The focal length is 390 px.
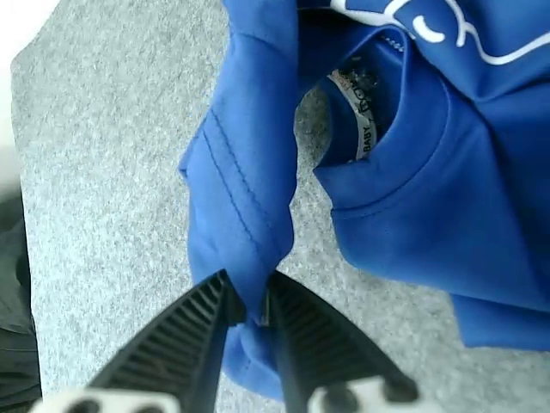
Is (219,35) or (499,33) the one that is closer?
(499,33)

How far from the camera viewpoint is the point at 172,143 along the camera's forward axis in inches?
11.17

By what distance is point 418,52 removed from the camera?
13.7 centimetres

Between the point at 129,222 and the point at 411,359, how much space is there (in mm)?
235

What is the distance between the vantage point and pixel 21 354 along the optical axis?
2.149 ft

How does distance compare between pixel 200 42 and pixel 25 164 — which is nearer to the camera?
pixel 200 42

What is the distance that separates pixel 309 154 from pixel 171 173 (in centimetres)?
12.1

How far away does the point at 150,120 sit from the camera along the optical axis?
305 mm

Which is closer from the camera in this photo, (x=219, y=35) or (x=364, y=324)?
(x=364, y=324)

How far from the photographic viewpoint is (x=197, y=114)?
0.268 metres

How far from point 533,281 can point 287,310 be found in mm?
79

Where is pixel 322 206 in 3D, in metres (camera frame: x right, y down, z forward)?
(0.025, -0.001, 0.198)

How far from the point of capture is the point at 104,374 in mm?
82

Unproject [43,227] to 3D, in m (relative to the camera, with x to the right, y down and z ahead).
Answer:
(-0.255, 0.022, 0.432)

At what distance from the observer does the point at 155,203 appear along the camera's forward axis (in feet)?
0.957

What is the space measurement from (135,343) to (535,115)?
0.138m

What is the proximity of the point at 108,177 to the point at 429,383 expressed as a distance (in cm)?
29.4

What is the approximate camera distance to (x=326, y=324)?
3.95 inches

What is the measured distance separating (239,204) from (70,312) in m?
0.334

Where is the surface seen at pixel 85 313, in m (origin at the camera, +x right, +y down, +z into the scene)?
(-0.171, 0.097, 0.355)

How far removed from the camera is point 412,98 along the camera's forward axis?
0.132m

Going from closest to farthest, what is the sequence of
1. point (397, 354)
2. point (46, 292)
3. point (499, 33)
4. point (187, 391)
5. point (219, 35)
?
point (187, 391) < point (499, 33) < point (397, 354) < point (219, 35) < point (46, 292)

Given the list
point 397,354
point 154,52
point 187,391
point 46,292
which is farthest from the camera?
point 46,292
